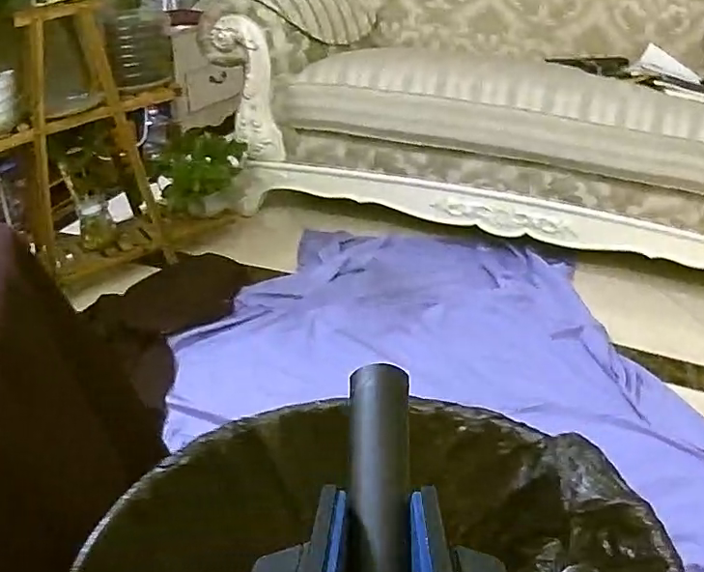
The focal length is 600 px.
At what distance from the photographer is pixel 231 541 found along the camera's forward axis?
11.27 inches

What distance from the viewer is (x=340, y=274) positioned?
1500 mm

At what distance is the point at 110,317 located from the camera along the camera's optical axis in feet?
4.48

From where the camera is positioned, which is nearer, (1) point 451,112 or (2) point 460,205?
(1) point 451,112

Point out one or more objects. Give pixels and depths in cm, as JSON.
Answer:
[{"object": "black tube", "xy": [379, 509], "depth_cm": 11.0}, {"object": "purple cloth", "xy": [473, 335], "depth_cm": 126.1}, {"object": "bin", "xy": [204, 480], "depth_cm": 27.7}]

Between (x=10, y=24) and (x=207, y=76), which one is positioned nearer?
(x=10, y=24)

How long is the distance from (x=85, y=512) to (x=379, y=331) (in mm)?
1043

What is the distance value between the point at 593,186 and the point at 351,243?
0.66 m

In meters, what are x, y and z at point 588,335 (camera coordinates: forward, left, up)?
(1.227, -0.515, -0.100)

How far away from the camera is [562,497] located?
0.838 ft

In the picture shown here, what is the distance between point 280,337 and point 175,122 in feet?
4.83

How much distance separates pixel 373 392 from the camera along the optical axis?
0.430 ft

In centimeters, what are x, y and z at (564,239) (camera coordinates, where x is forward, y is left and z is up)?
(146.5, -54.2, 12.9)

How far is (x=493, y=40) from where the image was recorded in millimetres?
1847

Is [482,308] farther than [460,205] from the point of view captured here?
No

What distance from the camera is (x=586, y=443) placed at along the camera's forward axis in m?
0.26

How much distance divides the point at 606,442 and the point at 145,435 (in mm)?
819

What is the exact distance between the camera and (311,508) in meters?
0.31
